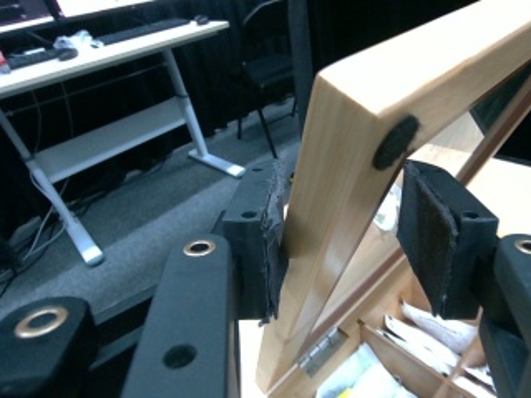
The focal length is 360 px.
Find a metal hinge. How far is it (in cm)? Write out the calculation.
Location: (322, 352)
Endpoints: (304, 370), (341, 332)
Size in the image = sqrt((341 - 304)**2 + (370 - 332)**2) = 53 px
Actual size ~ 3.7 cm
Distance = focal length * actual size / size in the image = 360 * 3.7 / 53 = 25.1 cm
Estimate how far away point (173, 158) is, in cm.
220.5
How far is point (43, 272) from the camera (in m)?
1.496
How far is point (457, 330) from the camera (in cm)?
27.1
